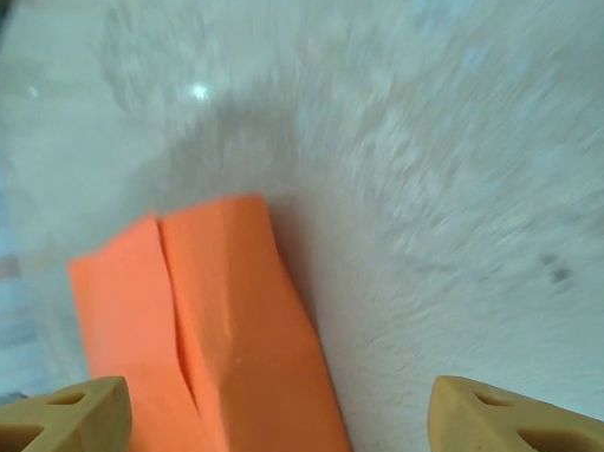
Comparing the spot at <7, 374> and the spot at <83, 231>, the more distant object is the spot at <7, 374>.
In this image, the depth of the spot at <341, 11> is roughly 19.1 cm.
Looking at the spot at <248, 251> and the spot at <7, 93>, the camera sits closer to the spot at <248, 251>.
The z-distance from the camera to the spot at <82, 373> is 54.7 cm.
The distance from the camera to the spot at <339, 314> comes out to 22.1 cm.
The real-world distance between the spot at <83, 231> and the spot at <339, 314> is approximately 33.2 cm.
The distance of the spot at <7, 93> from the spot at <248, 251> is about 54.5 cm.
